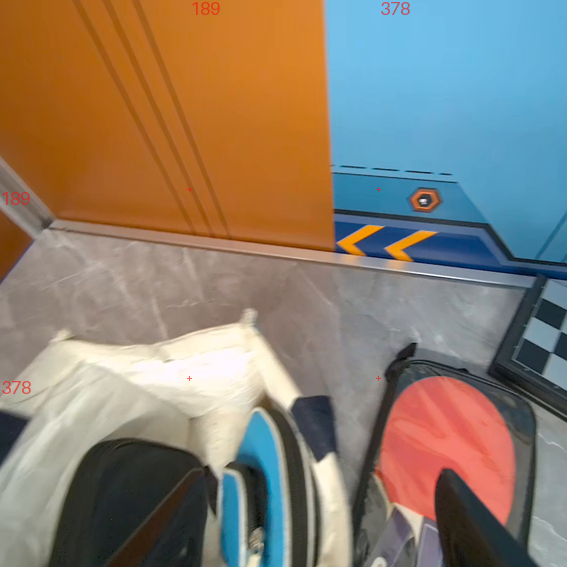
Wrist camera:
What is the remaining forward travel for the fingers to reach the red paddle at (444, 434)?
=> 22.9 cm ahead.
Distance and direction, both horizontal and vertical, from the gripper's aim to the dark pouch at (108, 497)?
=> Move the gripper 18.0 cm left and 18.1 cm down.
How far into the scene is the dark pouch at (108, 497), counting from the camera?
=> Estimated at 28.4 cm.
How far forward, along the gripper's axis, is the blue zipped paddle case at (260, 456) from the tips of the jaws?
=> Still 14.0 cm.
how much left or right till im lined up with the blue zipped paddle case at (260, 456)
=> My estimate is 5.4 cm left.
